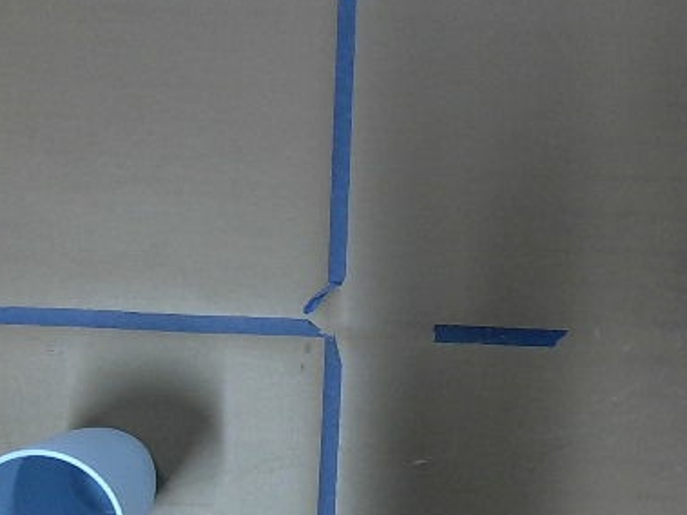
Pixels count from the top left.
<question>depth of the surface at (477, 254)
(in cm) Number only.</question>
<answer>46.8</answer>
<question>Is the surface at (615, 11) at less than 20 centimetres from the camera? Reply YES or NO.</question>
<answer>NO.</answer>
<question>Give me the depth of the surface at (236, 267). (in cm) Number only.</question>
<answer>47.3</answer>
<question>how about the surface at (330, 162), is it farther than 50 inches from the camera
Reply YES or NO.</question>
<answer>NO.</answer>
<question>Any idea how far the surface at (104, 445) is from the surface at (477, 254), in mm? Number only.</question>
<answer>224</answer>
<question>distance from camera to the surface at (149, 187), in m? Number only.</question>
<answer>0.474</answer>
